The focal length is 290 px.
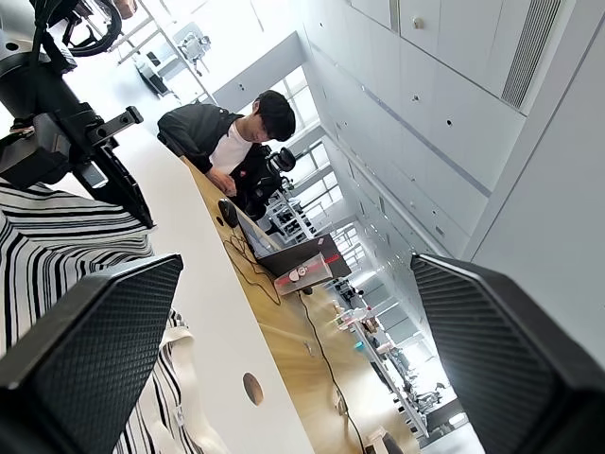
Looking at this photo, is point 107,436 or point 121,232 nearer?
point 107,436

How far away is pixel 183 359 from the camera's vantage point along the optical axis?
0.306 metres

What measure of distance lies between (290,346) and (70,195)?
524 millimetres

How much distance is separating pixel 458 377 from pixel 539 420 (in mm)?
25

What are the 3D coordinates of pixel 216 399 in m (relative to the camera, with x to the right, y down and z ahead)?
(-0.094, 0.175, 0.325)

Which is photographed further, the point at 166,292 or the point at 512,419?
the point at 166,292

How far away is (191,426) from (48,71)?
0.313 metres

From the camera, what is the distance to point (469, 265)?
74 mm

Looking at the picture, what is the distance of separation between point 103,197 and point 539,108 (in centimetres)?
222.6

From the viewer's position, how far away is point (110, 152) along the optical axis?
24.0cm

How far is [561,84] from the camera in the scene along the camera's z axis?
1.476m

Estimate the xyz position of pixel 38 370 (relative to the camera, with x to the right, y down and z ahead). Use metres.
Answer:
(-0.043, 0.021, 0.047)

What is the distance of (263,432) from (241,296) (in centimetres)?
25.2

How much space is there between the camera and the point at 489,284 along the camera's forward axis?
64mm

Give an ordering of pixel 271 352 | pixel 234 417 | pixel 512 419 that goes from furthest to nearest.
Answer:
pixel 271 352
pixel 234 417
pixel 512 419

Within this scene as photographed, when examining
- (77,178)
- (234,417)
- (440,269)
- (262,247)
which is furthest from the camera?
(262,247)

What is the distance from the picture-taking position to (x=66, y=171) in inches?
7.79

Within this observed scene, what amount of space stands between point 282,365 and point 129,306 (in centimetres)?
51.9

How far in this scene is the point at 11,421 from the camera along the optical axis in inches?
1.75

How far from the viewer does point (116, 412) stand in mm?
68

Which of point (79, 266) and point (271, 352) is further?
point (271, 352)

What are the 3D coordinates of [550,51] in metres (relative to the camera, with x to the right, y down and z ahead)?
(1.406, -1.083, 1.575)

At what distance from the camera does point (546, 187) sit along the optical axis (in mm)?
1899
